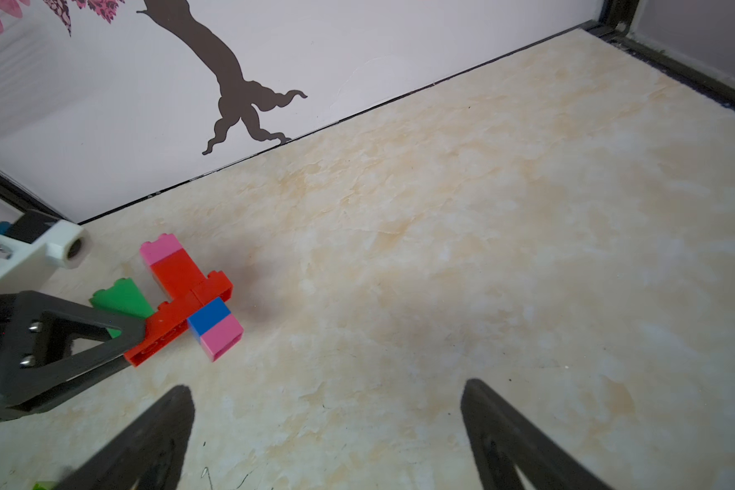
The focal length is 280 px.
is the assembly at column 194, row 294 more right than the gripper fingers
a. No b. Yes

a.

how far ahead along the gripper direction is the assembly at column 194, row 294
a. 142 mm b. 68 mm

a.

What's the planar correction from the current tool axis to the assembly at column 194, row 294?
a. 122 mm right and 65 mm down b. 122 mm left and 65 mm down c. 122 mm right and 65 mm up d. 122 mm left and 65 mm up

b.

